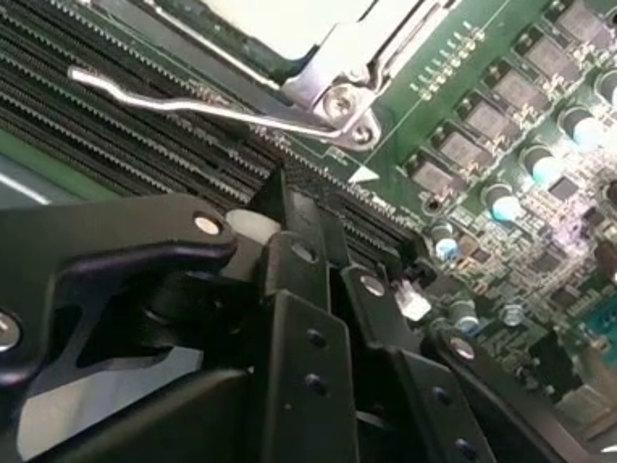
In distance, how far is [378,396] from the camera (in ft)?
0.337

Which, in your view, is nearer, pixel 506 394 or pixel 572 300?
pixel 506 394

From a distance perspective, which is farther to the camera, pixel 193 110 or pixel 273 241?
pixel 193 110

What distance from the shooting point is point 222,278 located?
0.112 m

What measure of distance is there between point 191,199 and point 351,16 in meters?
0.067

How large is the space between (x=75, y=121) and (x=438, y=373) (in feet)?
0.391

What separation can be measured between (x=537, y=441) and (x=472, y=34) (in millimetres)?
104

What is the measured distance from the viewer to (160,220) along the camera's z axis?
0.351ft

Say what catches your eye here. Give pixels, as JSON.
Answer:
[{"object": "thin wire lever", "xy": [209, 108]}]

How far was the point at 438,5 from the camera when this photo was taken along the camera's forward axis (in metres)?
0.157

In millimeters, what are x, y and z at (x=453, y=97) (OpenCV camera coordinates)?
(38, -36, 176)

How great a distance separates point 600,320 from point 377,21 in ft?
0.424

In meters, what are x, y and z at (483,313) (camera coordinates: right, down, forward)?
(0.058, 0.028, 0.220)

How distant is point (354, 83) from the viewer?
0.168 metres

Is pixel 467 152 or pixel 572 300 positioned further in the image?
pixel 572 300

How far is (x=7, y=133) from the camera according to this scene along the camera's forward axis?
17.1 centimetres

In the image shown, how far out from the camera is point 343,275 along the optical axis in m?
0.130

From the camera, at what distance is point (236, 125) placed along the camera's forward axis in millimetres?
175
